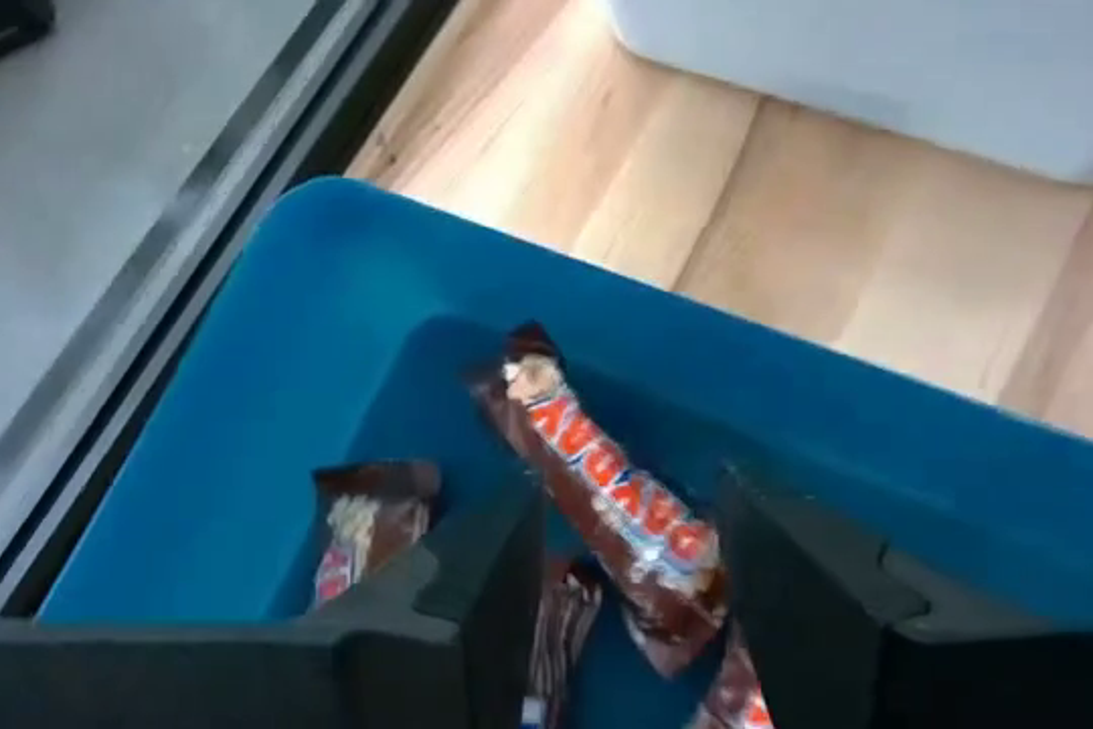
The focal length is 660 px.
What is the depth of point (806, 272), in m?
0.20
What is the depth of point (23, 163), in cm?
153.6
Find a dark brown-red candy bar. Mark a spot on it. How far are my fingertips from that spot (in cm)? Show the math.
Where the fingertips would meet: at (633, 485), depth ≈ 11.0 cm
Dark brown-red candy bar: at (654, 545), depth ≈ 15.4 cm
Forward = object depth − fingertip depth = 15.4 − 11.0 = 4.4 cm
Right of the fingertips ≈ 0.9 cm
Down from the fingertips ≈ 2.2 cm
Distance = √(forward² + right² + down²) = √(4.4² + 0.9² + 2.2²) = 5.0 cm
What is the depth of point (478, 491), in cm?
20.0
